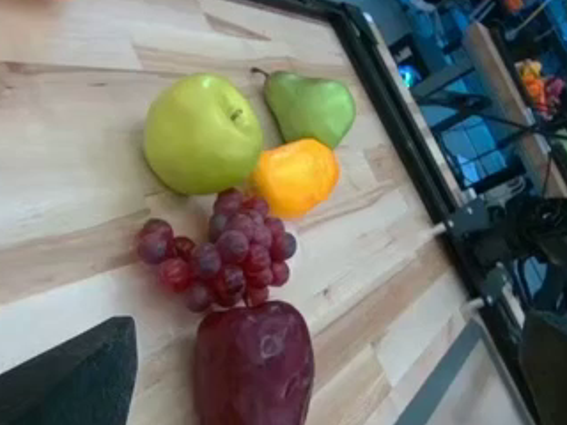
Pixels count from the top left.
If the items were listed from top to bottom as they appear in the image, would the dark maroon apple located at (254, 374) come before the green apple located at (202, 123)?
no

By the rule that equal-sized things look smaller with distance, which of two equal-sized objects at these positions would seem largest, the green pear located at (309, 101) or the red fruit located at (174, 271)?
the red fruit

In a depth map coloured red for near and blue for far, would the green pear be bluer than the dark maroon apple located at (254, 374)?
yes

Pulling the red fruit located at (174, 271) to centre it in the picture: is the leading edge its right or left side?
right

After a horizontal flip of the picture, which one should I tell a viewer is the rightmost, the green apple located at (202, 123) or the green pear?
the green apple

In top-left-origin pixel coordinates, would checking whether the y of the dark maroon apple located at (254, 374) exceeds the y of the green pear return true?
yes

